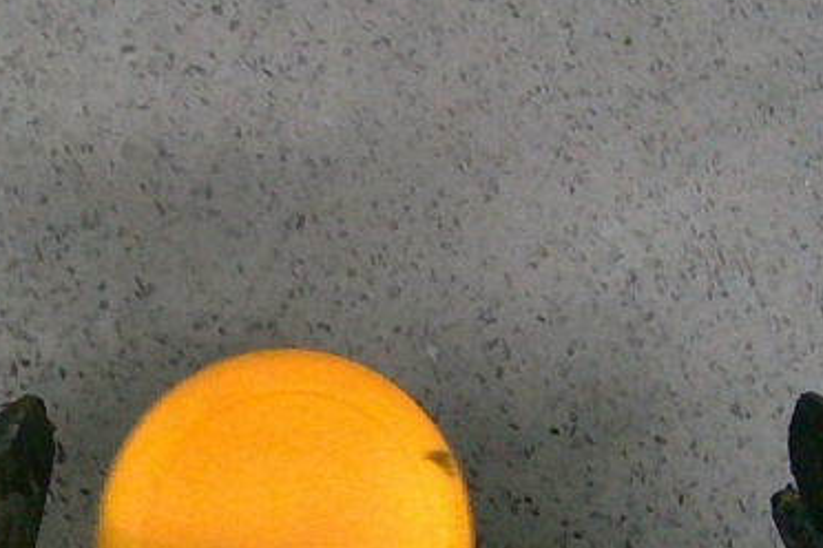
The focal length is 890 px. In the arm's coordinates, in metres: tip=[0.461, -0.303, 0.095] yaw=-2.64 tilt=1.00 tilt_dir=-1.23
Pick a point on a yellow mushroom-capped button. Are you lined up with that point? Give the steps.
Yellow mushroom-capped button: pixel (286, 546)
Spot straight below the gripper: (403, 410)
Gap right in the image ~ -0.015 m
Gap up in the image ~ -0.016 m
Image right, in the arm's axes = (cos(yaw), sin(yaw)) = (cos(-2.64), sin(-2.64)) = (-0.877, -0.481)
Image up, in the arm's axes = (-sin(yaw), cos(yaw)) = (0.481, -0.877)
Move = gap right * image right + gap up * image up = -0.015 * (-0.877, -0.481) + (-0.016) * (0.481, -0.877) = (0.005, 0.021) m
Target = tip + move = (0.461, -0.303) + (0.005, 0.021) = (0.466, -0.282) m
Distance to move = sqrt(0.005**2 + 0.021**2) = 0.022 m
Lined up (within 0.02 m)? 0.022 >= 0.02, so no
